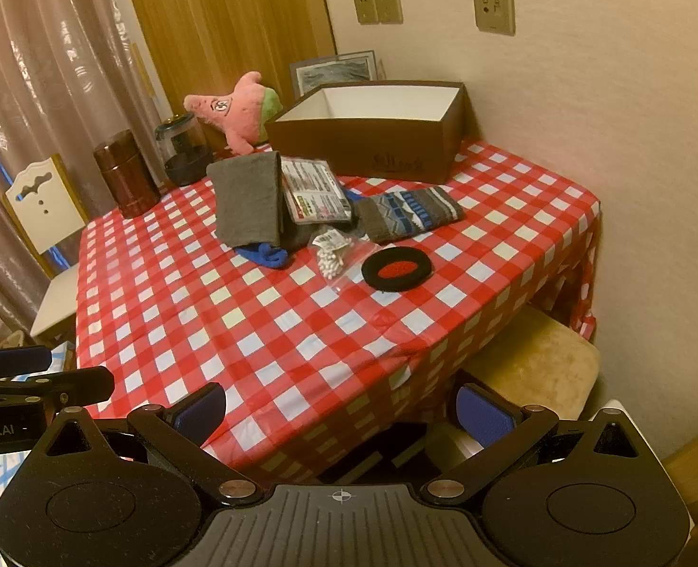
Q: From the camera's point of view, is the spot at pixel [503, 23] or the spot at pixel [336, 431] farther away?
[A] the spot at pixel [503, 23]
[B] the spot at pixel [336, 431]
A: A
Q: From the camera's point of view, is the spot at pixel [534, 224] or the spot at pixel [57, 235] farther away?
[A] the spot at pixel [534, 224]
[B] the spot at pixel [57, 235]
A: B
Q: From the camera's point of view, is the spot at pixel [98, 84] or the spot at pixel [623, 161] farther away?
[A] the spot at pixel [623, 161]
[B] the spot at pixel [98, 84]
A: B
